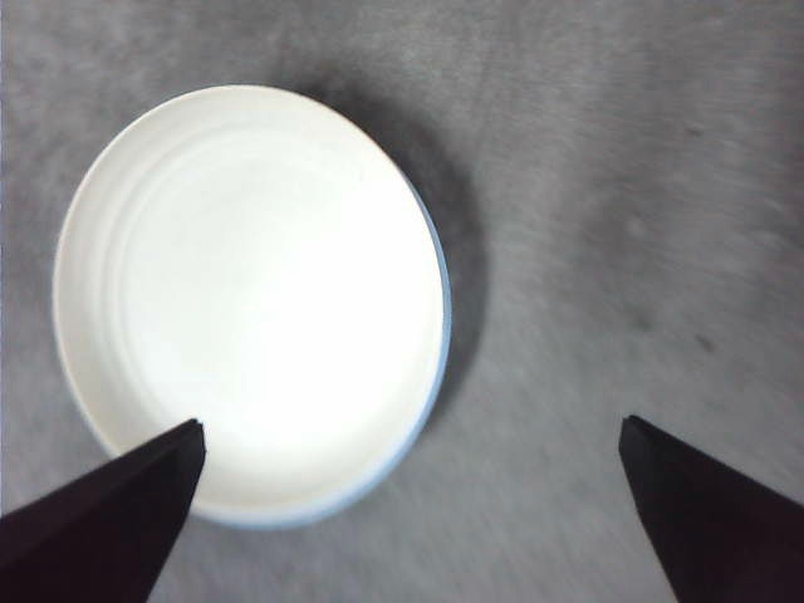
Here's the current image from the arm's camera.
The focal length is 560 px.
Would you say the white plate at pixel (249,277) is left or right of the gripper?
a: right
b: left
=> b: left
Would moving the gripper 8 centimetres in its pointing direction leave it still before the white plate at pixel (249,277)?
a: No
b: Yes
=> b: Yes
